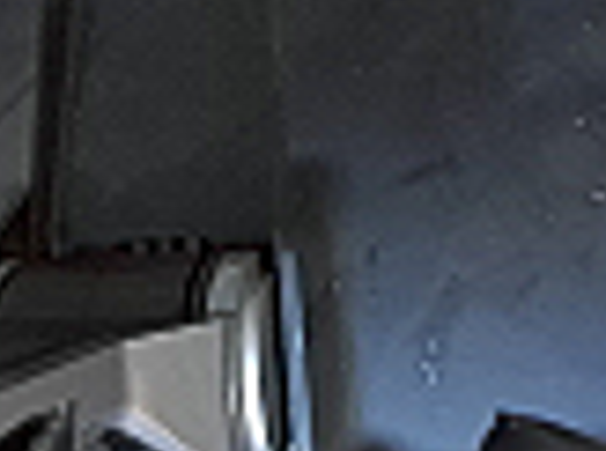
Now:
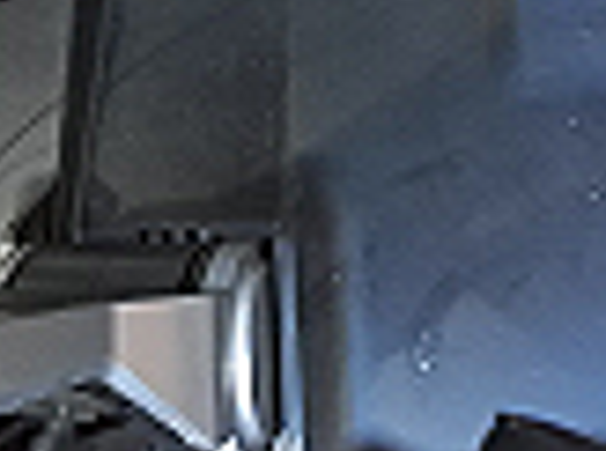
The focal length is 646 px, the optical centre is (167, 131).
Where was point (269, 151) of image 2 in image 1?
[259, 153]
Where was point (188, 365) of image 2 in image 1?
[200, 398]
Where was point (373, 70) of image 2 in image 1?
[368, 67]
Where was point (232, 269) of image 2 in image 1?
[236, 289]
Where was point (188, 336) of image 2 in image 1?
[198, 367]
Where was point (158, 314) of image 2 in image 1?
[168, 345]
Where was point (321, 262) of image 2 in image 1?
[322, 270]
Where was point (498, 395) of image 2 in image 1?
[502, 398]
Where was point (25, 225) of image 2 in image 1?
[3, 238]
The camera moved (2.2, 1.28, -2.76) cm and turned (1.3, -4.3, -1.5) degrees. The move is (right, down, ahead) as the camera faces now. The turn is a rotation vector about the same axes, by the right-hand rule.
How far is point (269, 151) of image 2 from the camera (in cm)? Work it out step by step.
Same point in image 1: (259, 153)
Lens distortion: small
Corrected for the turn = (259, 153) rotated by (-1.3, 4.3, 1.5) degrees = (308, 171)
Shift in x = 308 - 269 = 39 px
Pixels from centre = 308 - 167 = 141 px
Depth = (focal length * move right - pixels from centre * move ahead) / shift = (646 * 2.2 - 141 * (-2.76)) / 39 = (1421.2 - (-389.16)) / 39 = 1810.36 / 39 = 46.4 cm
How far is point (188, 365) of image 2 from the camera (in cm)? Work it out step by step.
Same point in image 1: (200, 398)
Lens distortion: small
Corrected for the turn = (200, 398) rotated by (-1.3, 4.3, 1.5) degrees = (242, 419)
Shift in x = 242 - 188 = 54 px
Pixels from centre = 242 - 167 = 75 px
Depth = (focal length * move right - pixels from centre * move ahead) / shift = (646 * 2.2 - 75 * (-2.76)) / 54 = (1421.2 - (-207)) / 54 = 1628.2 / 54 = 30.2 cm
